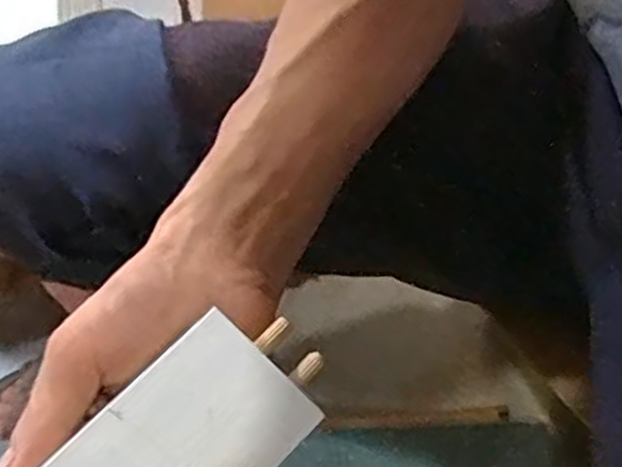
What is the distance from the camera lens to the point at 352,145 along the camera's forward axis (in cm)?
37.7

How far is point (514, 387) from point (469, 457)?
0.17 metres

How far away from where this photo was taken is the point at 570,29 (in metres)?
0.42

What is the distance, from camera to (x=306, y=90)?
362 mm

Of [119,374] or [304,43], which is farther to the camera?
[304,43]

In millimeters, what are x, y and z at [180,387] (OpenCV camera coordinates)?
(-51, 62, 306)

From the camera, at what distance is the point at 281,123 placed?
35.7 centimetres

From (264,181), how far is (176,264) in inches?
2.18

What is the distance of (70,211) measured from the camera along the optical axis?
40.2 centimetres

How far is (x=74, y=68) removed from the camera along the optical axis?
406mm

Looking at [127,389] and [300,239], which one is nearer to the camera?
[127,389]

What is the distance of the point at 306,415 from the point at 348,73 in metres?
0.16

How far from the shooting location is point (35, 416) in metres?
0.30

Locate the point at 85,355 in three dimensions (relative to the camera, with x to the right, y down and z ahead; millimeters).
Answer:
(-86, 48, 306)

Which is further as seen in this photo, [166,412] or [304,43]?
[304,43]

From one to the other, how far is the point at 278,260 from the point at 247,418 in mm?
80

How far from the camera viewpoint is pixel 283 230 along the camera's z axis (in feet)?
1.17

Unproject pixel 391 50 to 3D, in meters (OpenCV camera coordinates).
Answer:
(0.040, -0.088, 0.376)

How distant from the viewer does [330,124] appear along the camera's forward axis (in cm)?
36.3

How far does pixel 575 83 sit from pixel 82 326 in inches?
11.34

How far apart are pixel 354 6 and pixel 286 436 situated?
0.20 metres
